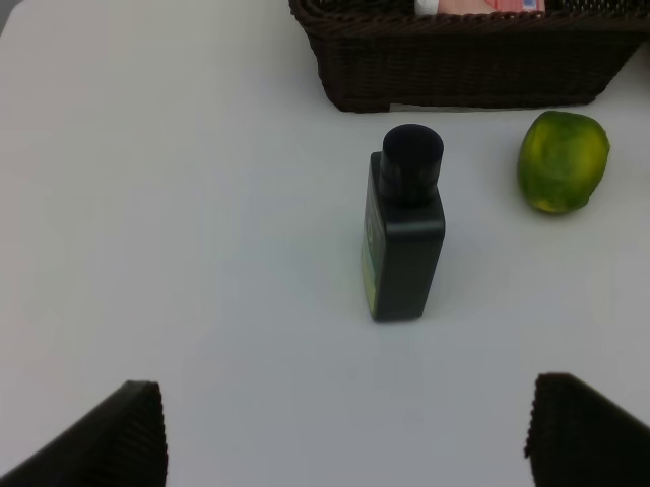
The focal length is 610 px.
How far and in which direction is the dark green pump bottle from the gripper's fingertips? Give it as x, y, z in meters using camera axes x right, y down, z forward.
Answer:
(0.037, -0.046, 0.212)
